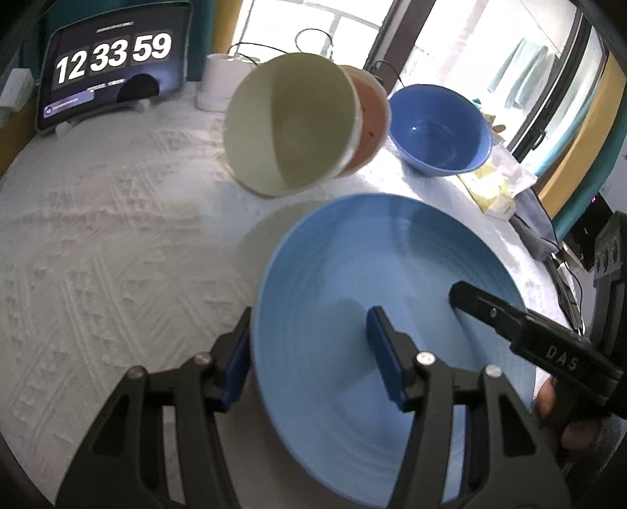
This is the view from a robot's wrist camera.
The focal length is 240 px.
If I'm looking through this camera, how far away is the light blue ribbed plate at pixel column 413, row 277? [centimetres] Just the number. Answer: 16
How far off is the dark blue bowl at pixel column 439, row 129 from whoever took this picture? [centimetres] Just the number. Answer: 33
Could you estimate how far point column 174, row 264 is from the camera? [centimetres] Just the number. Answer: 13
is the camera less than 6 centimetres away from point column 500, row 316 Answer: No.
